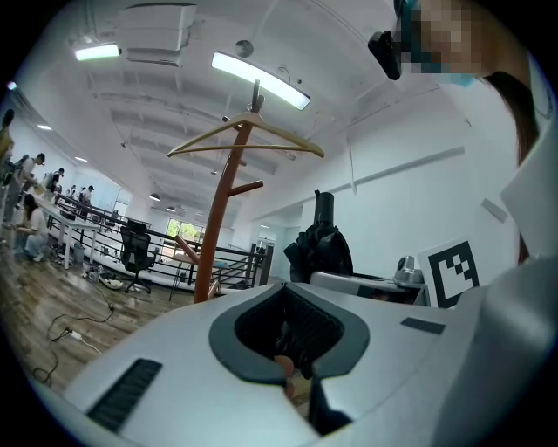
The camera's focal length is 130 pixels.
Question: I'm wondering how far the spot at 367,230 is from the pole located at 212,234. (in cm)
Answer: Approx. 147.3 cm

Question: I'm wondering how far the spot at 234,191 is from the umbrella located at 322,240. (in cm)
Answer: Approx. 23.6 cm

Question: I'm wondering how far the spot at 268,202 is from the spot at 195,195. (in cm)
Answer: Approx. 324.0 cm

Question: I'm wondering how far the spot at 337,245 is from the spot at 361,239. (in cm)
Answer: Approx. 140.1 cm

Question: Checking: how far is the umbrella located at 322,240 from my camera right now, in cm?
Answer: Approx. 16.2 cm

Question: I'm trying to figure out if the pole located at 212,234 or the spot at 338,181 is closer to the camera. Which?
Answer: The pole located at 212,234

